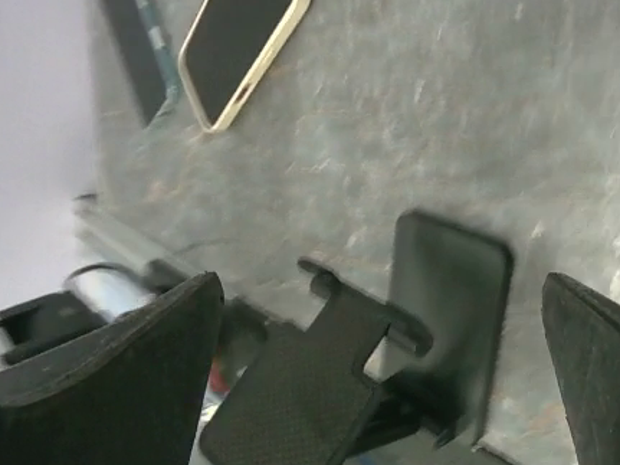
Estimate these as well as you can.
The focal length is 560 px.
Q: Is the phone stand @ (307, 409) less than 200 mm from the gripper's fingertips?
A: yes
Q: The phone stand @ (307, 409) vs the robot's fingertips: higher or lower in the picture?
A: lower
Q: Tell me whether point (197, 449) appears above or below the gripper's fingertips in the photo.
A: below
